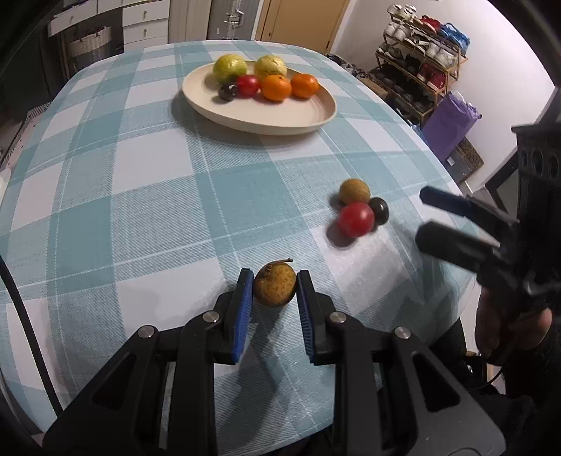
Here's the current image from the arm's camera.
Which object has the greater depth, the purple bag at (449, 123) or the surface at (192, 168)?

The purple bag at (449, 123).

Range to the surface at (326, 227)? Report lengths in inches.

6.9 inches.

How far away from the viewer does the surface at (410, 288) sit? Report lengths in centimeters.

16.3 centimeters.

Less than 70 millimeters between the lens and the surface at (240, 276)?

No.

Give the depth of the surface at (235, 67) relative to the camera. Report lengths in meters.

0.226 meters.

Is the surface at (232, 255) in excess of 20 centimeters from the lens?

No.

